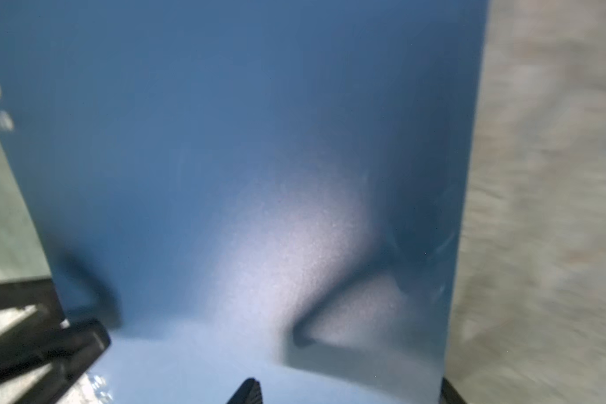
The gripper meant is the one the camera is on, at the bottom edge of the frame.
the navy notebook at pixel [236, 143] offset left or right of the jaws (cm; use signs: + is right):
-3
the navy notebook at pixel [236, 143] distance along gripper axis (cm):
2
tool-frame up/down offset to the navy notebook at pixel [236, 143] (cm; count down as positive):
-7
